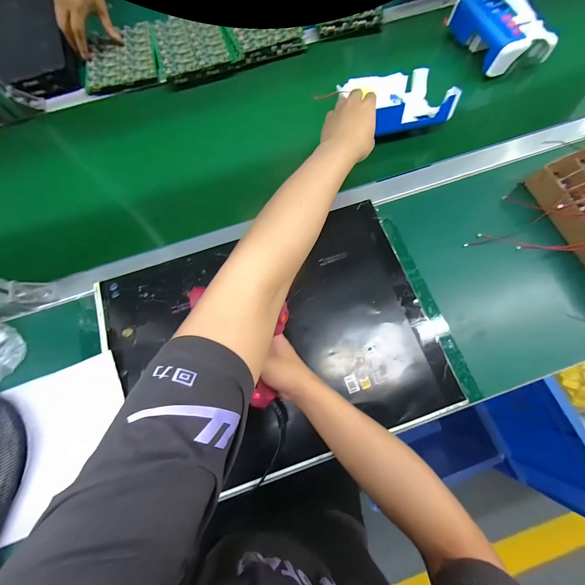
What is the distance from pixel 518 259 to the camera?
40.0cm

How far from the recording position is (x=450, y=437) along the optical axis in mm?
926

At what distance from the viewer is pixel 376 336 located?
0.391 m

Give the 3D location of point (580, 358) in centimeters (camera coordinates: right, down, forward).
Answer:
(44.4, 10.2, 38.6)

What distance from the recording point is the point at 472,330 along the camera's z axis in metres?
0.388

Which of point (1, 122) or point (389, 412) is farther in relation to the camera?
point (1, 122)

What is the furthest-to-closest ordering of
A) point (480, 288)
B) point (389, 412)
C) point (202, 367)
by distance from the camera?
point (480, 288), point (389, 412), point (202, 367)

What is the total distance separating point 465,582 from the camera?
246 millimetres

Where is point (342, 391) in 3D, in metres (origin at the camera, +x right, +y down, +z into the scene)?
(0.074, 0.145, 0.368)

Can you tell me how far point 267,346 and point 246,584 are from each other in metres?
0.151

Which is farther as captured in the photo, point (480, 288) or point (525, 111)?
point (525, 111)

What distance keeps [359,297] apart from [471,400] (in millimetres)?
213

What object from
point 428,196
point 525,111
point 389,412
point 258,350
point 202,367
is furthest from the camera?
point 525,111

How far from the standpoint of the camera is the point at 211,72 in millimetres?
539

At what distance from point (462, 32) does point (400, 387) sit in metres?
0.738

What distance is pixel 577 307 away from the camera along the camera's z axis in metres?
0.389

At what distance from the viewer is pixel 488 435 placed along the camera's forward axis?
2.473ft

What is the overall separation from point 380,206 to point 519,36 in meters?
0.443

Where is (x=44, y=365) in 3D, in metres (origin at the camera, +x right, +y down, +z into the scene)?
(-0.388, 0.114, 0.393)

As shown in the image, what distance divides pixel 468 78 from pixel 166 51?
69.4 centimetres

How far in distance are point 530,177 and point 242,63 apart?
619 millimetres

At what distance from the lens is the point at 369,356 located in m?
0.382
